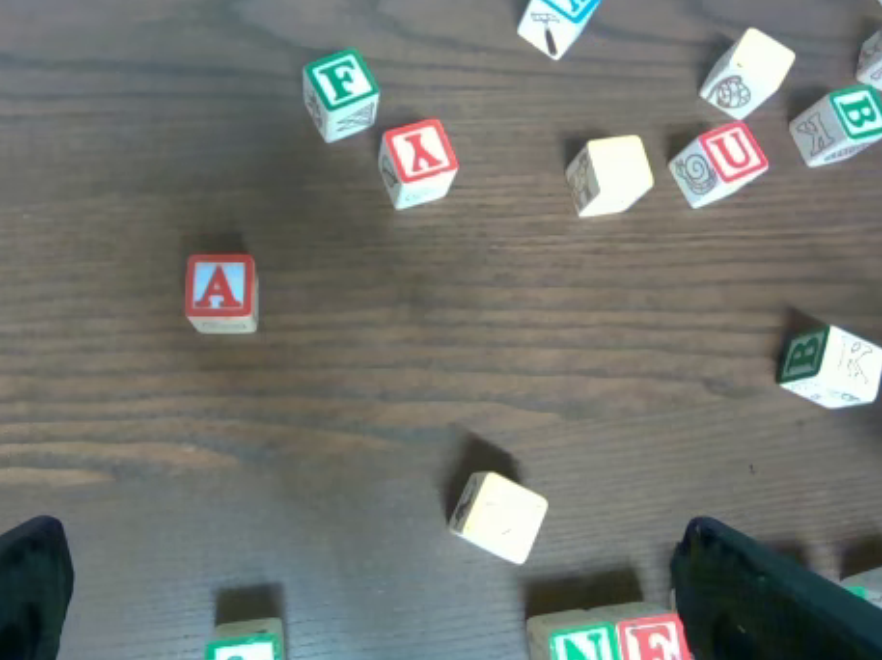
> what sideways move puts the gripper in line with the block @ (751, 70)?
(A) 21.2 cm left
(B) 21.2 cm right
(B) 21.2 cm right
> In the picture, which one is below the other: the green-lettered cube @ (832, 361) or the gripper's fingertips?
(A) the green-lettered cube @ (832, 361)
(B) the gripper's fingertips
(B) the gripper's fingertips
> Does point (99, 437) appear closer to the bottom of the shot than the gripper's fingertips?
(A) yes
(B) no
(B) no
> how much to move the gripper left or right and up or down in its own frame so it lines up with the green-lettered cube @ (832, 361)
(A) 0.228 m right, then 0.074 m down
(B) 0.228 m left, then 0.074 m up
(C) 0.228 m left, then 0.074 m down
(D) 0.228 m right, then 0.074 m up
(A) 0.228 m right, then 0.074 m down
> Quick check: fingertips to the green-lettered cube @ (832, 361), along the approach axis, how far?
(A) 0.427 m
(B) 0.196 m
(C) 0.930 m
(B) 0.196 m
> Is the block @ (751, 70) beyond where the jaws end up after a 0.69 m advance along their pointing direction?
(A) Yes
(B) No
(B) No
